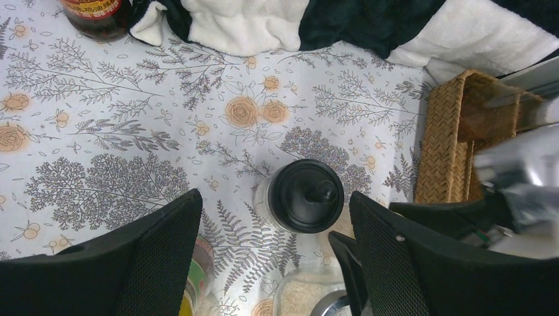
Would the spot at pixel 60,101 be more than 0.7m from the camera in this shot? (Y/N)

N

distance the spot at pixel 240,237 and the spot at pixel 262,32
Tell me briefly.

Roughly 0.244m.

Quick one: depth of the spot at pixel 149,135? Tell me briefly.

0.316m, roughly.

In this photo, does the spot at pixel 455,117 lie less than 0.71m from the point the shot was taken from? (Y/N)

Y

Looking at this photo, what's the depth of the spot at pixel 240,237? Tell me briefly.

Close to 0.318m.

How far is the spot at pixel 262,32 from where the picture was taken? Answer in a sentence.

The depth is 0.343m.

